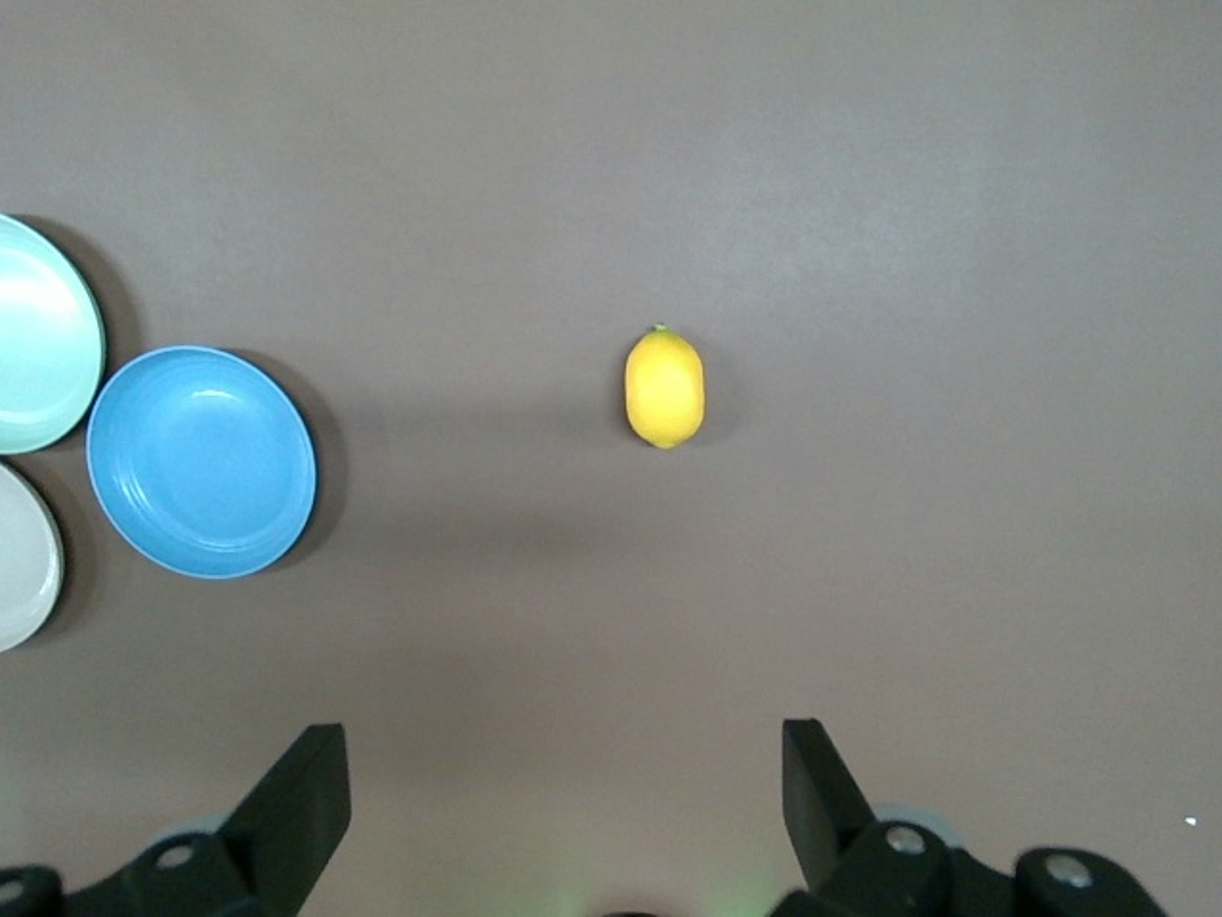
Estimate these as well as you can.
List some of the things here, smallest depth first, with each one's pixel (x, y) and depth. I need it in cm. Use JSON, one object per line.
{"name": "yellow lemon", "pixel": [663, 373], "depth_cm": 53.5}
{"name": "mint green plate", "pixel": [52, 335], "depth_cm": 60.9}
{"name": "blue plate", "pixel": [197, 457], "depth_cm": 62.5}
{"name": "white plate", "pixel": [31, 551], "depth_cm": 64.7}

